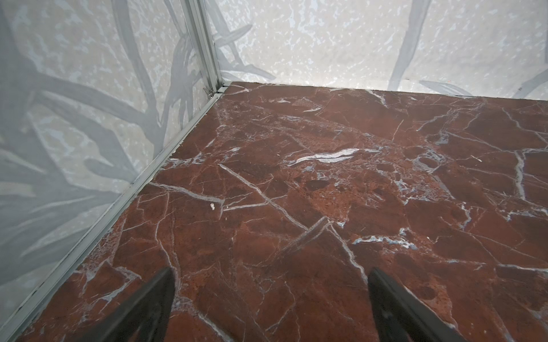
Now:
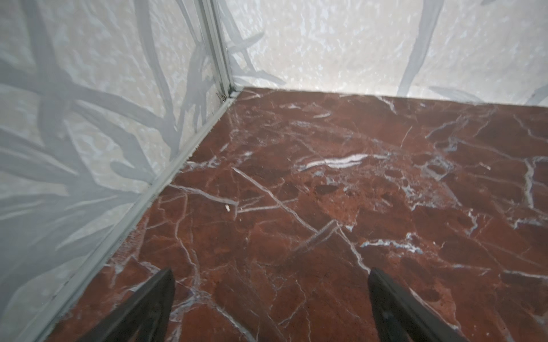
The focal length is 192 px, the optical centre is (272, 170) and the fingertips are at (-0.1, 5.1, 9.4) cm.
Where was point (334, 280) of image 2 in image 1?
[325, 280]
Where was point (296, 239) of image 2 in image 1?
[285, 238]
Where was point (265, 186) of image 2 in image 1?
[253, 182]
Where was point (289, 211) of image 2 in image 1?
[278, 208]
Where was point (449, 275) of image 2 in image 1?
[444, 271]
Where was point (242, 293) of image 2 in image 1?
[226, 298]
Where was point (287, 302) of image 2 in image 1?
[275, 305]
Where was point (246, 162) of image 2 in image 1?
[233, 158]
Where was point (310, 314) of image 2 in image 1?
[300, 318]
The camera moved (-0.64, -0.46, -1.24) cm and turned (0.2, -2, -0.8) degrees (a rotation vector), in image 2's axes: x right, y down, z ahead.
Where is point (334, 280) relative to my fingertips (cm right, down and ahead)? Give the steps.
In image 1: (325, 280)
Lens distortion: small
With the camera's turn undone = (325, 280) rotated by (-0.2, 2, 0.8) degrees = (331, 283)
Shift in x = 331 - 334 = -3 px, too small to triangulate
Estimated depth ≈ 17.1 cm
Right of the camera ≈ 5.5 cm
Down from the camera ≈ 9.2 cm
Offset = (right, down, depth) - fingertips = (5.5, 9.2, 17.1) - (-0.1, 5.1, 9.4) = (5.6, 4.1, 7.7) cm
Between the fingers? no
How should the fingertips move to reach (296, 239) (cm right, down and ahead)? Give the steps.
In image 1: (285, 238)
Lens distortion: small
With the camera's turn undone = (285, 238) rotated by (-0.2, 2, 0.8) degrees = (291, 239)
Shift in x = 291 - 296 = -5 px, too small to triangulate
Estimated depth ≈ 19.8 cm
Right of the camera ≈ 2.4 cm
Down from the camera ≈ 6.7 cm
Offset = (right, down, depth) - fingertips = (2.4, 6.7, 19.8) - (-0.1, 5.1, 9.4) = (2.5, 1.6, 10.4) cm
Between the fingers? no
